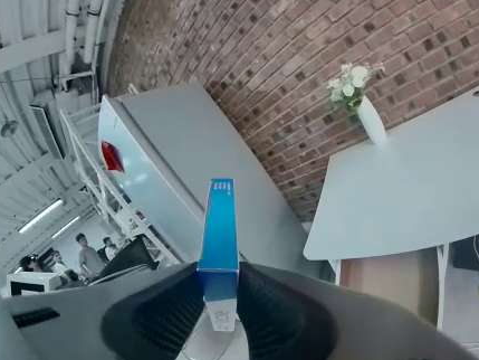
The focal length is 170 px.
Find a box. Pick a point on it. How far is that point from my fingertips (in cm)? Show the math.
Where the fingertips would meet: at (210, 261), depth ≈ 10.7 cm
Box: at (219, 227), depth ≈ 10.9 cm
Ahead = object depth - fingertip depth = 10.9 - 10.7 = 0.2 cm
Right of the fingertips ≈ 0.6 cm
Down from the fingertips ≈ -2.3 cm
Straight-line distance = sqrt(ahead^2 + right^2 + down^2) = sqrt(0.2^2 + 0.6^2 + (-2.3)^2) = 2.4 cm
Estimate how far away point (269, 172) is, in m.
1.054
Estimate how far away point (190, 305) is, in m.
0.088
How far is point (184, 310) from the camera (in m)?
0.082
